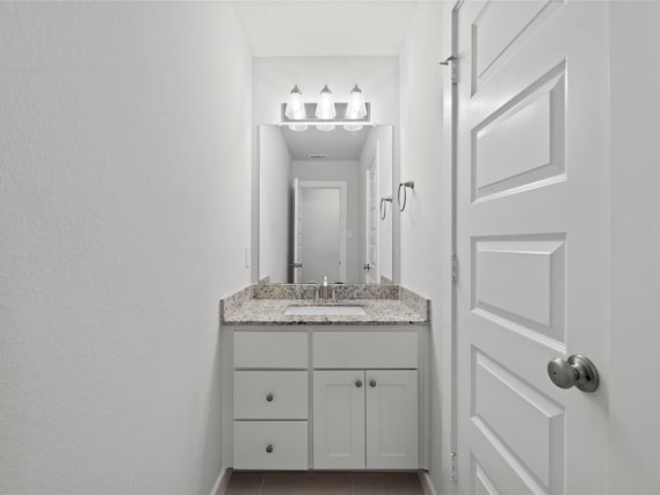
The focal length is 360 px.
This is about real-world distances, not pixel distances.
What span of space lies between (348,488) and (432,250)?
121 cm

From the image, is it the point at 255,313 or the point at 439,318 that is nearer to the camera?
the point at 439,318

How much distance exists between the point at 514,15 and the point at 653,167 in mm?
594

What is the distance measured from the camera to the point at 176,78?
1.16 m

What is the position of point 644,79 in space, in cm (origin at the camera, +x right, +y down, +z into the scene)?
(49, -26, 56)

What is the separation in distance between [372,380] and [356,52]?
1.98 meters

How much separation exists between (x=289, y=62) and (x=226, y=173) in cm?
106

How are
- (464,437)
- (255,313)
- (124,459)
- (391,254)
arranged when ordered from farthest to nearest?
1. (391,254)
2. (255,313)
3. (464,437)
4. (124,459)

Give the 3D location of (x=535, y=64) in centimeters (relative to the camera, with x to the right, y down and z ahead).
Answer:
(47, -42, 83)

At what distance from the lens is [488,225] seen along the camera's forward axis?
105cm

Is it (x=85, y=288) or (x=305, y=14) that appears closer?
(x=85, y=288)

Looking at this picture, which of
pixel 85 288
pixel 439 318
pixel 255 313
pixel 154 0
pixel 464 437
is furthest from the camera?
pixel 255 313

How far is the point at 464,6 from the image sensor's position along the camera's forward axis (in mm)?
1246

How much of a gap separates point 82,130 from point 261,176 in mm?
1646

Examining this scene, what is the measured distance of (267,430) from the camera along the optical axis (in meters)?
1.72

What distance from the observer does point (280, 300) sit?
7.58 feet

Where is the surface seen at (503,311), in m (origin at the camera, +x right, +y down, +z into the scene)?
(0.48, 0.18, 0.99)

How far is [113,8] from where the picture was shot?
2.67 feet

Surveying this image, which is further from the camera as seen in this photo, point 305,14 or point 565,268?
point 305,14

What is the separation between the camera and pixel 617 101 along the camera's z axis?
61 cm

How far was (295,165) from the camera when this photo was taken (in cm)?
237

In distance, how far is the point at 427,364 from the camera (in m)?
1.74

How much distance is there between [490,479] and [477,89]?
1184mm
